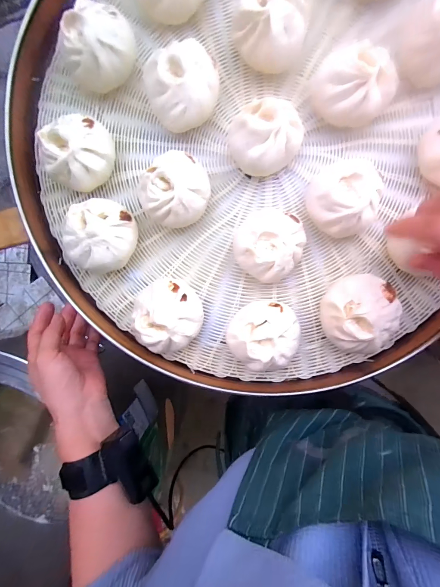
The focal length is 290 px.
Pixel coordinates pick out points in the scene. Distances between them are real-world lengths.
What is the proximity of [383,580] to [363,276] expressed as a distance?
21.1 cm

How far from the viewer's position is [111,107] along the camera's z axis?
0.307 metres

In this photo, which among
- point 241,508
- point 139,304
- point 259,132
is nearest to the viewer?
point 241,508

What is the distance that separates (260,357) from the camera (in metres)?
0.268

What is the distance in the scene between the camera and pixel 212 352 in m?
0.318

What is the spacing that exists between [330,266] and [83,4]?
33.1cm

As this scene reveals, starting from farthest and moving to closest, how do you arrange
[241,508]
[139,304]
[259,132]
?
[139,304]
[259,132]
[241,508]

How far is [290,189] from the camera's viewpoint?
300 mm

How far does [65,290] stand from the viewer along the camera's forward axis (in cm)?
28.7

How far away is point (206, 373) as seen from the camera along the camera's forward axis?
318mm

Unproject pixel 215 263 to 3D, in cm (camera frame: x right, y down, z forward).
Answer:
(-0.5, -3.2, 30.8)

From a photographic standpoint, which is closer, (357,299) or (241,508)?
(241,508)

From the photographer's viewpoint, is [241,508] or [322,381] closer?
[241,508]

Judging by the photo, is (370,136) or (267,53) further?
(370,136)

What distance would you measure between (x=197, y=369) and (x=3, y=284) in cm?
121.9

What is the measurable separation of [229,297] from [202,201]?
0.101m

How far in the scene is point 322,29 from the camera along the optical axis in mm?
294

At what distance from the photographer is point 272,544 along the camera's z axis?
0.546ft

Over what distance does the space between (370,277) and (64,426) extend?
0.335 m

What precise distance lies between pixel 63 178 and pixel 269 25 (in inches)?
9.05

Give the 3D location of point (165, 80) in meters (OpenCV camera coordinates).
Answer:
(-0.047, -0.183, 0.251)

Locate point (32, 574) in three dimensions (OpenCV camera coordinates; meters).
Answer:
(-0.481, 0.722, 0.749)

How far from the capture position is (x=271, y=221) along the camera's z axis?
27.0 cm
